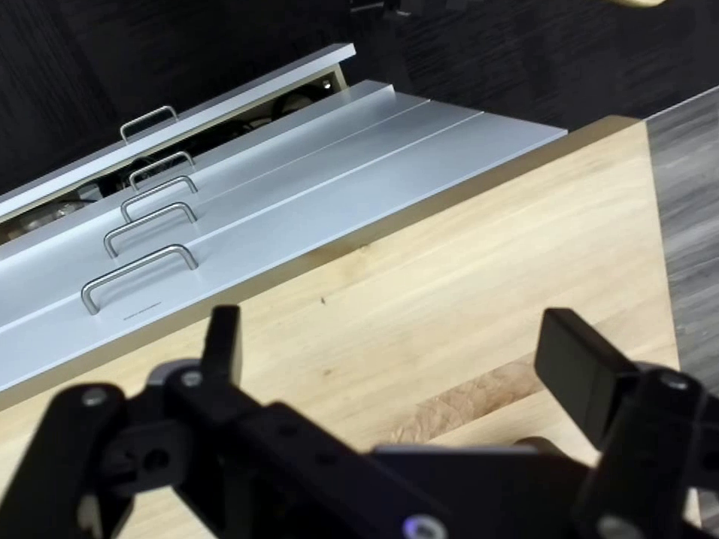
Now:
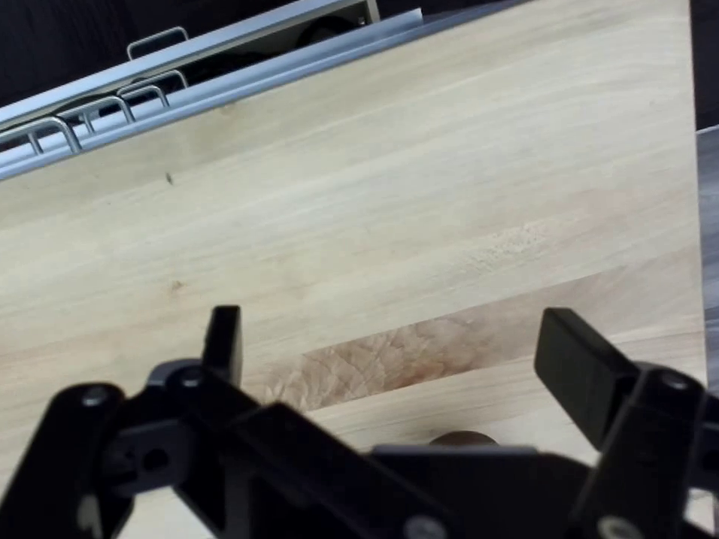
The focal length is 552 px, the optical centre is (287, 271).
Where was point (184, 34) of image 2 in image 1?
[172, 112]
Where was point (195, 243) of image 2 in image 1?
[340, 341]
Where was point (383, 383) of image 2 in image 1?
[472, 414]
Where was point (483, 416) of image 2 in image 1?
[540, 424]
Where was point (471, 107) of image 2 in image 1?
[524, 227]
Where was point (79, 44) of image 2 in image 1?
[58, 123]
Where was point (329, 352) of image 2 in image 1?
[435, 399]
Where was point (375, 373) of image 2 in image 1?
[467, 408]
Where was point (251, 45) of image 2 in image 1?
[237, 117]
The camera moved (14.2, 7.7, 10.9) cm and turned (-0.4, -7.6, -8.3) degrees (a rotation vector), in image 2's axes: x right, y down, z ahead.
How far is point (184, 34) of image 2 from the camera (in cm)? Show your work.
In image 1: (172, 112)
Lens distortion: small
With the camera's turn undone = (172, 112) rotated by (0.4, 7.6, 8.3) degrees = (270, 101)
Shift in x = 270 - 184 = 86 px
Pixels from centre = 270 - 287 = -17 px
Depth = (focal length * move right - pixels from centre * move ahead) / shift = (552 * 14.2 - (-17) * 10.9) / 86 = (7838.4 - (-185.3)) / 86 = 8023.7 / 86 = 93.3 cm
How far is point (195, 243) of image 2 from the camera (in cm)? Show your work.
In image 1: (340, 341)
Lens distortion: small
With the camera's turn undone = (340, 341) rotated by (0.4, 7.6, 8.3) degrees = (404, 351)
Shift in x = 404 - 195 = 209 px
Pixels from centre = 404 - 287 = 117 px
Depth = (focal length * move right - pixels from centre * move ahead) / shift = (552 * 14.2 - 117 * 10.9) / 209 = (7838.4 - 1275.3) / 209 = 6563.1 / 209 = 31.4 cm
